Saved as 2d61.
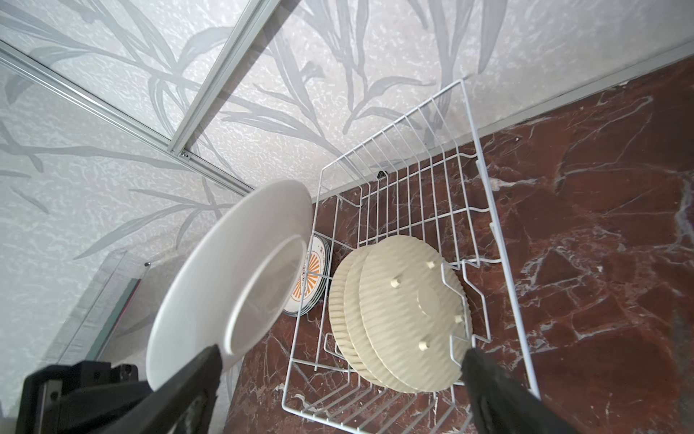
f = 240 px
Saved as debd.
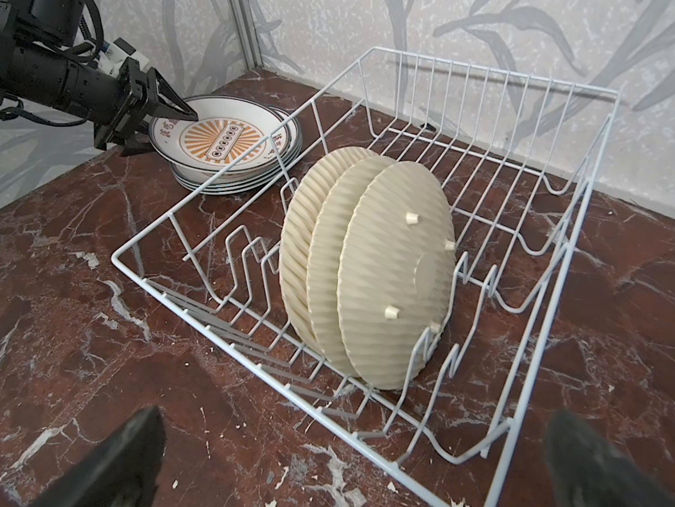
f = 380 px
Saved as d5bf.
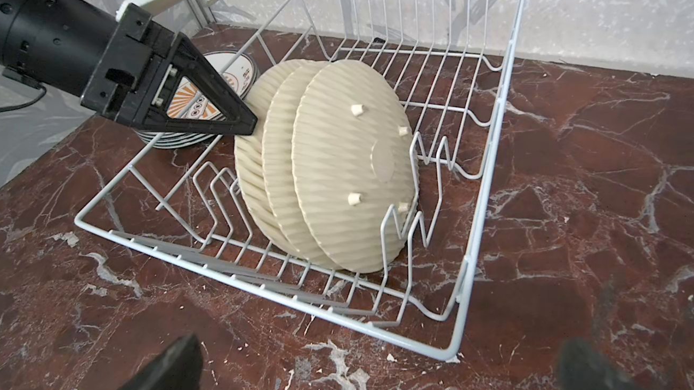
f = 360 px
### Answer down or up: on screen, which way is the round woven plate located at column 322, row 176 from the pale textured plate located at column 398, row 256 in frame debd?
up

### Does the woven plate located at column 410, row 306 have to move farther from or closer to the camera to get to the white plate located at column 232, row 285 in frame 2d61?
closer

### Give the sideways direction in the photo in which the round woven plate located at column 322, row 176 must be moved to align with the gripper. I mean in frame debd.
right

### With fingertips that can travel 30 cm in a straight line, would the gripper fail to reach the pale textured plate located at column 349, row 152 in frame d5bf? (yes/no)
No

